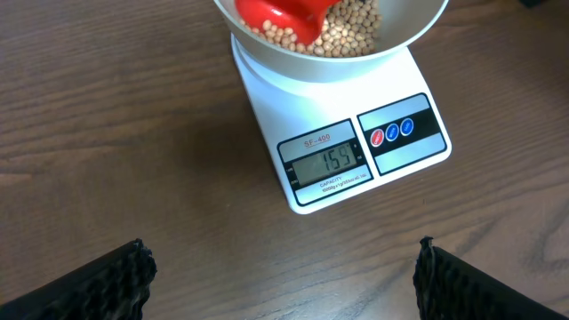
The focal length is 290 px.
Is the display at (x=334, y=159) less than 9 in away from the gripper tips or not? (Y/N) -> Y
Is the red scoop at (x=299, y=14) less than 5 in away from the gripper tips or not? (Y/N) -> N
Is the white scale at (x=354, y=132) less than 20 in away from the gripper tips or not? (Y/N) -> Y
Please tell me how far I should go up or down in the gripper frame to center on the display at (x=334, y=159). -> down by 1.3 in
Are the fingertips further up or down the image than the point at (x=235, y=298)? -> up
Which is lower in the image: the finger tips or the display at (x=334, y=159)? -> the finger tips
